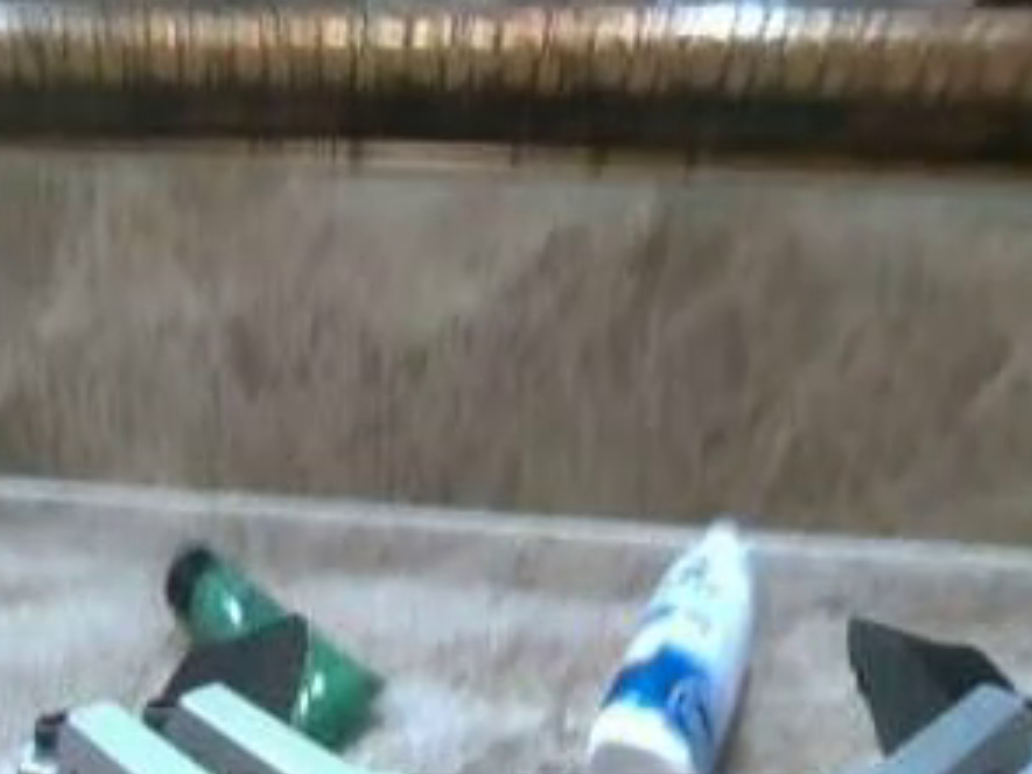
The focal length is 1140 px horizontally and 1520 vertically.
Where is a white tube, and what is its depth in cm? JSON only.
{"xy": [669, 705], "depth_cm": 35.3}
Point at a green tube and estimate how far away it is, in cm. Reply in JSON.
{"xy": [197, 583], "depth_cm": 44.5}
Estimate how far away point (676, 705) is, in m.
0.35
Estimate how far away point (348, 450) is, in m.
0.54
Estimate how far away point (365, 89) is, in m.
0.50
